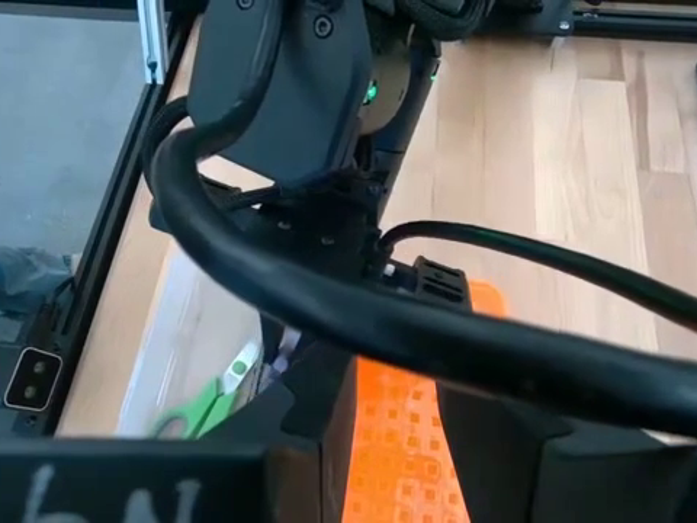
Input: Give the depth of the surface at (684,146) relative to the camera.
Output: 45.3 cm
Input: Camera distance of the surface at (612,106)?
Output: 47.4 cm
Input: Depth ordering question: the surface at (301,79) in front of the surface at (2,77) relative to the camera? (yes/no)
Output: yes
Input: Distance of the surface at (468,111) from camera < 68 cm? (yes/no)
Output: yes
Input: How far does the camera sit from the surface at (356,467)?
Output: 35.0 cm
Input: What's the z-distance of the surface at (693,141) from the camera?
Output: 45.4 cm
